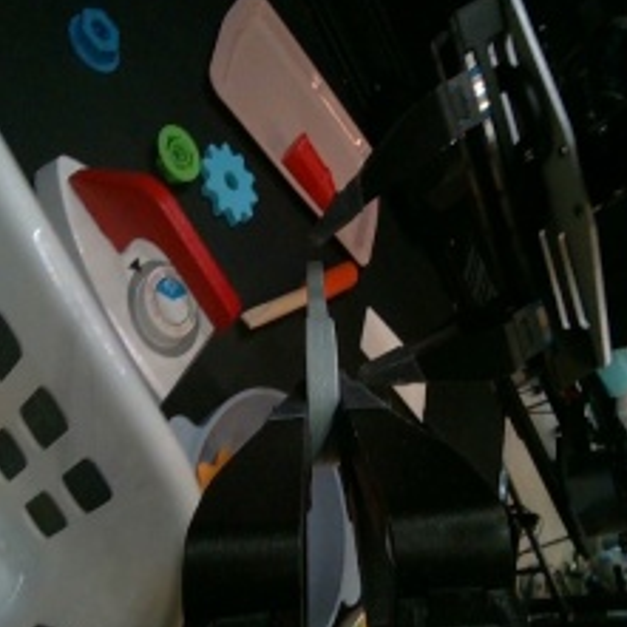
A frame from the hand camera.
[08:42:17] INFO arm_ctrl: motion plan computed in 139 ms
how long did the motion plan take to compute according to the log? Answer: 139 ms
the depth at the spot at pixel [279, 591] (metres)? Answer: Approx. 0.068 metres.
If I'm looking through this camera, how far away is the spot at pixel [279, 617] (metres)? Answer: Approx. 0.069 metres.
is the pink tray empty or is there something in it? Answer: it's not empty, there's a red object in it.
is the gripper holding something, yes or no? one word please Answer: yes
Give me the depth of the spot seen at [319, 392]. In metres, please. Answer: Approx. 0.119 metres.
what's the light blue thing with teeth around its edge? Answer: it's a toy gear.
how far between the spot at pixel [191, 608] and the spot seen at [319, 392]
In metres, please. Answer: Approx. 0.058 metres.
